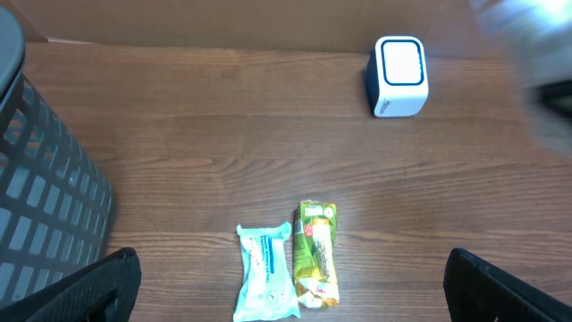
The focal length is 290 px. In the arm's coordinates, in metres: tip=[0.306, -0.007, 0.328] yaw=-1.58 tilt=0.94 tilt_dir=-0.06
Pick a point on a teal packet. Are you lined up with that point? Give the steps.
Teal packet: at (266, 303)
Spot straight below the gripper: (266, 300)
Error right in the image ~ 0.000 m
Error up in the image ~ -0.004 m
Image right, in the arm's axes = (cos(yaw), sin(yaw)) = (cos(-1.58), sin(-1.58)) = (-0.009, -1.000)
Image up, in the arm's axes = (-sin(yaw), cos(yaw)) = (1.000, -0.009)
Move = error right * image right + error up * image up = 0.000 * (-0.009, -1.000) + (-0.004) * (1.000, -0.009) = (-0.004, 0.000) m
New position = tip + move = (0.306, -0.007) + (-0.004, 0.000) = (0.302, -0.007) m
Length of the move = sqrt((-0.004)**2 + 0.000**2) = 0.004 m
Lined up (within 0.02 m)? 0.004 < 0.02, so yes
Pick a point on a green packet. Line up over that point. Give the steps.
Green packet: at (316, 214)
Spot straight below the gripper: (266, 300)
Error right in the image ~ 0.063 m
Error up in the image ~ 0.108 m
Image right, in the arm's axes = (cos(yaw), sin(yaw)) = (cos(-1.58), sin(-1.58)) = (-0.009, -1.000)
Image up, in the arm's axes = (-sin(yaw), cos(yaw)) = (1.000, -0.009)
Move = error right * image right + error up * image up = 0.063 * (-0.009, -1.000) + 0.108 * (1.000, -0.009) = (0.107, -0.064) m
New position = tip + move = (0.306, -0.007) + (0.107, -0.064) = (0.413, -0.071) m
Length of the move = sqrt(0.107**2 + (-0.064)**2) = 0.125 m
Lined up before the move (within 0.02 m)? 0.125 >= 0.02, so no
